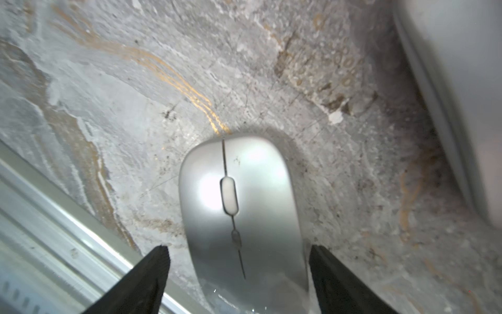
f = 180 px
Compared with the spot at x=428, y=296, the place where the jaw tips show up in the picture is higher.
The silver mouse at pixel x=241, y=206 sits 3.1 cm from the gripper's fingertips.
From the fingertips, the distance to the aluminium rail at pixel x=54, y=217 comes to 14.6 cm.
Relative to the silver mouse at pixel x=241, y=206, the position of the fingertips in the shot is lower.
